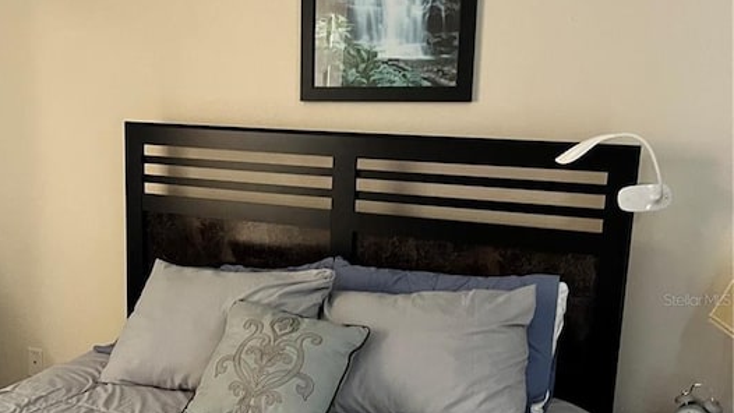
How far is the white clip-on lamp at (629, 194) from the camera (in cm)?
213.5
